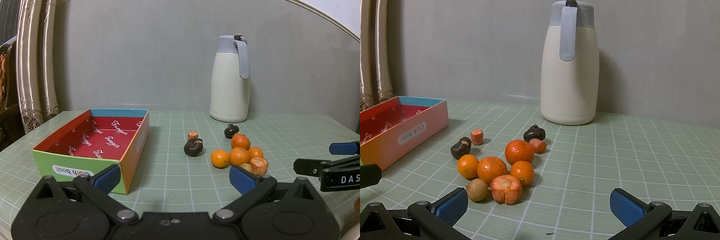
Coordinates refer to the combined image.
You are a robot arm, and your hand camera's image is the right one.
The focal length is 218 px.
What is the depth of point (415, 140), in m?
0.350
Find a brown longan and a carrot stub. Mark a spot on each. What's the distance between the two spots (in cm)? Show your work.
Brown longan: at (477, 190), depth ≈ 23.2 cm
Carrot stub: at (507, 189), depth ≈ 23.5 cm
Gap across the image ≈ 3.4 cm
Depth gap = 23.5 - 23.2 = 0.3 cm
Straight-line distance = √(gap across the image² + depth gap²) = √(3.4² + 0.3²) = 3.4 cm
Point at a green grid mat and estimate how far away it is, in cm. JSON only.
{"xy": [627, 169], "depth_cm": 30.8}
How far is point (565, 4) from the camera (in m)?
0.367
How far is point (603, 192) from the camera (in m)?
0.261
